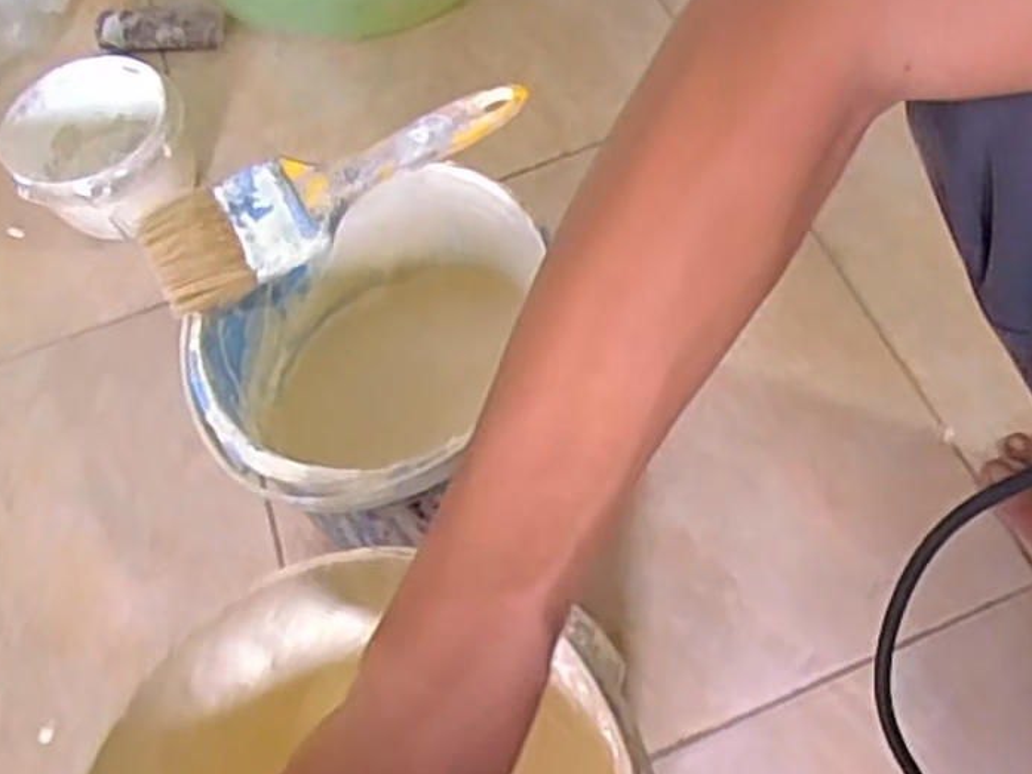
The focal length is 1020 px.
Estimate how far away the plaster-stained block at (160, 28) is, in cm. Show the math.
Edge pixels: (95, 35), (227, 26)
Physical span across the line of sight: about 10.7 cm
Span in pixels = sqrt((227 - 95)^2 + (35 - 26)^2) = 132 px
Depth = focal length * physical span / span in pixels = 1020 * 10.7 / 132 = 82.7 cm
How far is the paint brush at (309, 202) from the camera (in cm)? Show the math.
Edge pixels: (156, 276), (528, 91)
Physical span across the line of sight: about 20.6 cm
Span in pixels = sqrt((528 - 156)^2 + (276 - 91)^2) = 415 px
Depth = focal length * physical span / span in pixels = 1020 * 20.6 / 415 = 50.6 cm
